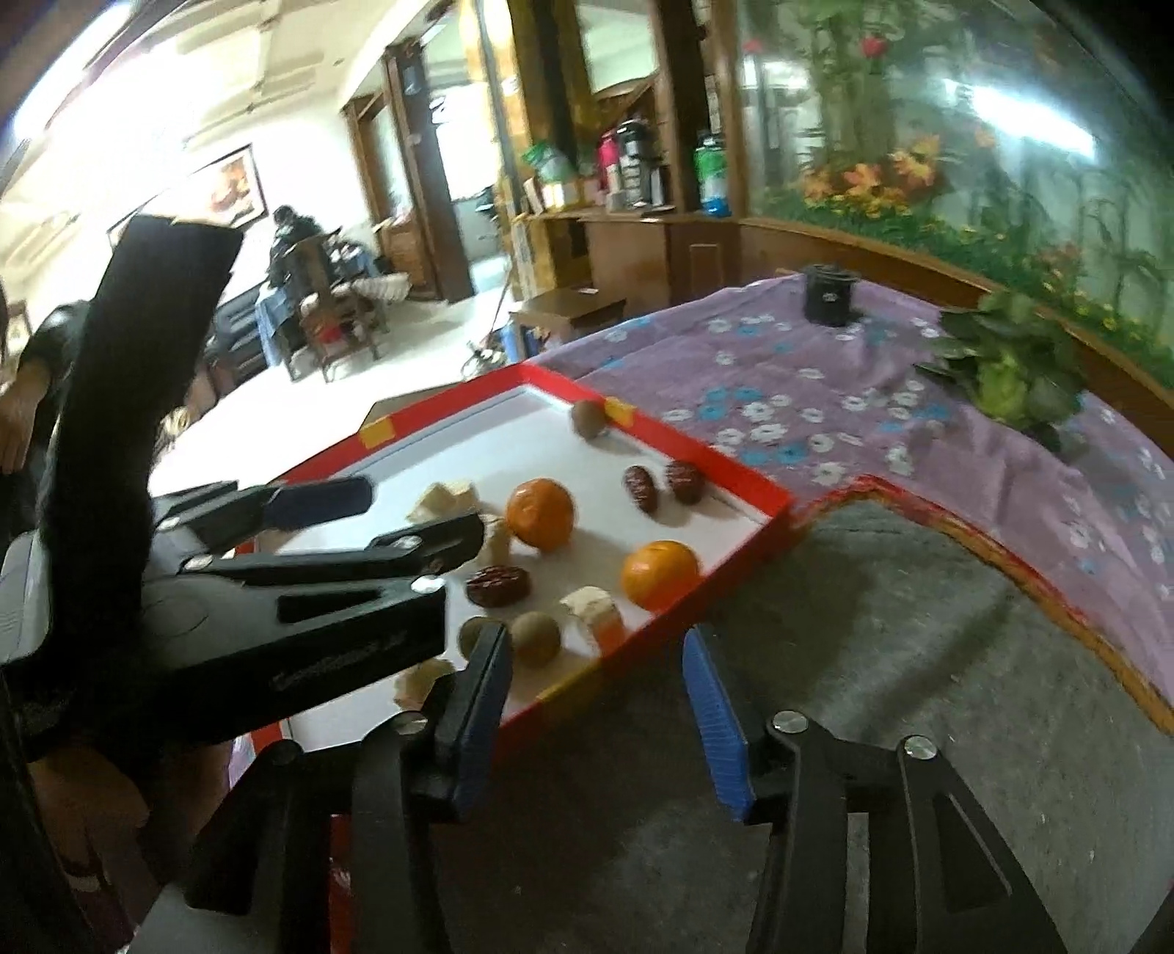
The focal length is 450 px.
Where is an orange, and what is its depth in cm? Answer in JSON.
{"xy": [540, 511], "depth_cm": 20.6}
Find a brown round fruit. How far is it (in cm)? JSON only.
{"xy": [536, 637], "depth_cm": 16.9}
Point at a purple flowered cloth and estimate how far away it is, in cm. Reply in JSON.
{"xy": [813, 405], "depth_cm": 31.1}
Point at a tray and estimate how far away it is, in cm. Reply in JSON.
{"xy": [495, 432], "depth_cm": 32.1}
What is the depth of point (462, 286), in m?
3.294
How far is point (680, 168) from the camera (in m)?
1.171
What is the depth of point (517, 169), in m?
1.552
